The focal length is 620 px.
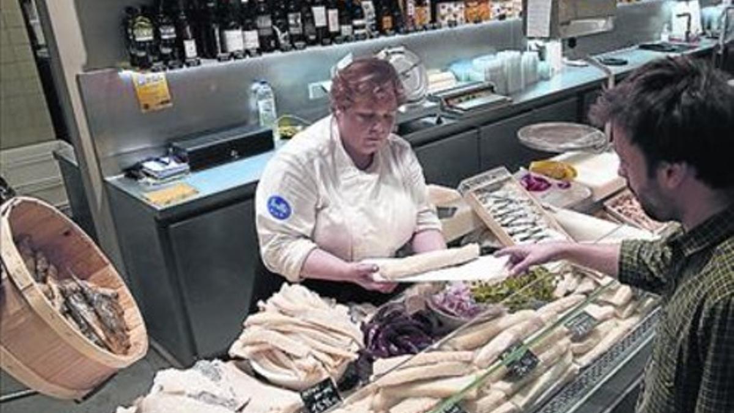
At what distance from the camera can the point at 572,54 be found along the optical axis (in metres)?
5.03

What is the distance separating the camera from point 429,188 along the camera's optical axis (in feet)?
7.04

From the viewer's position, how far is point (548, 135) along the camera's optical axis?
8.08 ft

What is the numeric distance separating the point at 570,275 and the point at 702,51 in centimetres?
436

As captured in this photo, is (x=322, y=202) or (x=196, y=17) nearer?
(x=322, y=202)

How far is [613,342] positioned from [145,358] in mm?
2304

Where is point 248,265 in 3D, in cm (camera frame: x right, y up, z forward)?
(-55, -27, 286)

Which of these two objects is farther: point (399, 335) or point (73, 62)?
point (73, 62)

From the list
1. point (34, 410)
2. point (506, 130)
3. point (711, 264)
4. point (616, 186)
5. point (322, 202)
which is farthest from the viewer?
point (506, 130)

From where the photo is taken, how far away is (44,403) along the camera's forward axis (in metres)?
2.77

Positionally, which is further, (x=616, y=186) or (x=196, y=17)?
(x=196, y=17)

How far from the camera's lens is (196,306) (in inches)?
108

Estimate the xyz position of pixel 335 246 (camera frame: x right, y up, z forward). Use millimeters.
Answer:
(-92, -119, 1812)

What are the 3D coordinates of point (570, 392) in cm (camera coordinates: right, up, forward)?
(45, -41, 137)

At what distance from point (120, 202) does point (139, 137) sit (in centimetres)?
34

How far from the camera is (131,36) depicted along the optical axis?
2.87 m

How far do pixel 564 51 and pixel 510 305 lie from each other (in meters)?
3.98

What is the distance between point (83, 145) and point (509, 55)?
2.68 metres

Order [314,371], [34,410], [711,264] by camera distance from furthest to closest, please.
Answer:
[34,410] > [314,371] > [711,264]

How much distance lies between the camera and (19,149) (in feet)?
15.2

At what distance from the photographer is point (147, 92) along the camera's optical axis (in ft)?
9.62

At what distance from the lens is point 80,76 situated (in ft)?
9.09

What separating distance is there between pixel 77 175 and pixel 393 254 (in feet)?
6.22
